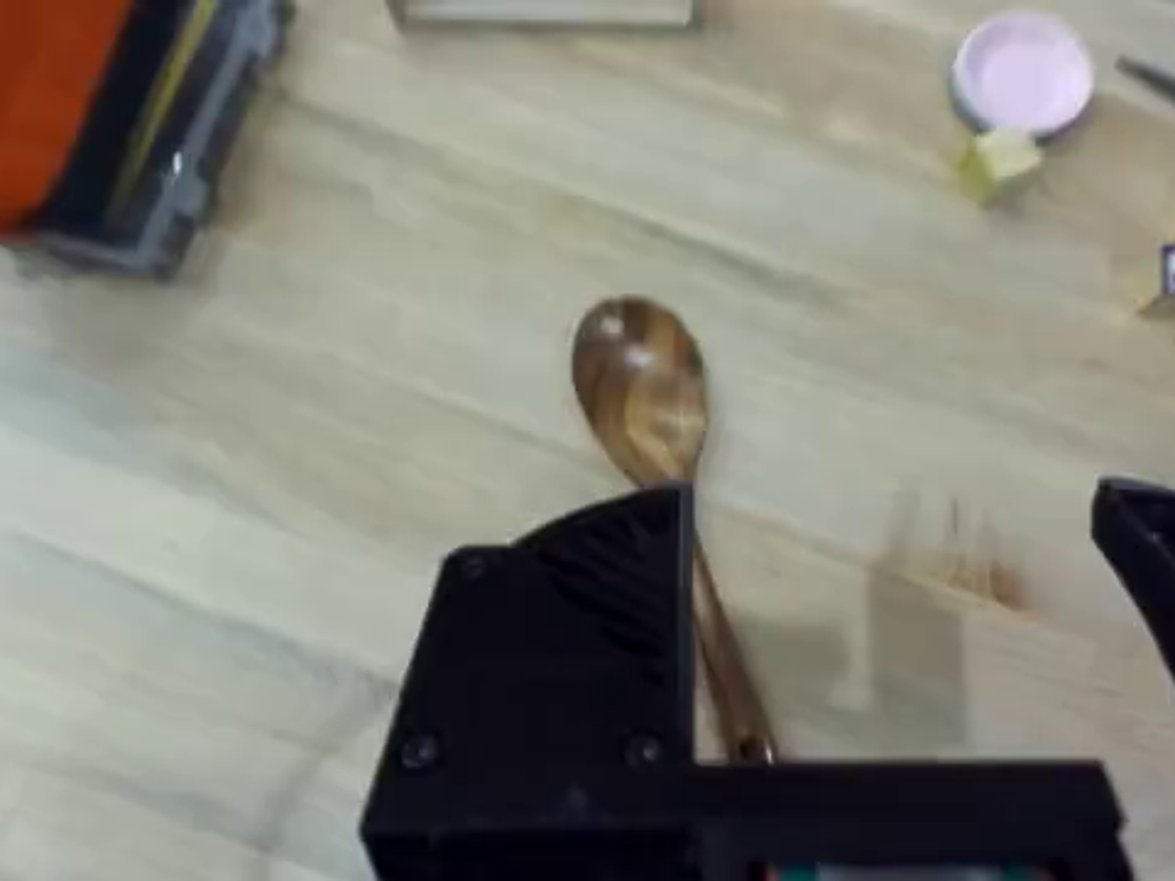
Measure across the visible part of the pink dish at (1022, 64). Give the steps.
Actual size ≈ 8.2 cm
Edges: (956, 61), (1094, 84)
Size in pixels = √((1094 - 956)² + (84 - 61)²) = 140 px
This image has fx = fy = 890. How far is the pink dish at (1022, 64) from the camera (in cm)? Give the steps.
Depth = focal length · actual size / size in pixels = 890 · 8.2 / 140 = 52.1 cm
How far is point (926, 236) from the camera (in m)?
0.509
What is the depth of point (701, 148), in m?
0.516
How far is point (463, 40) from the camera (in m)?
0.527
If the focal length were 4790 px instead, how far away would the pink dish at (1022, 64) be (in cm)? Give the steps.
Depth = focal length · actual size / size in pixels = 4790 · 8.2 / 140 = 280.6 cm
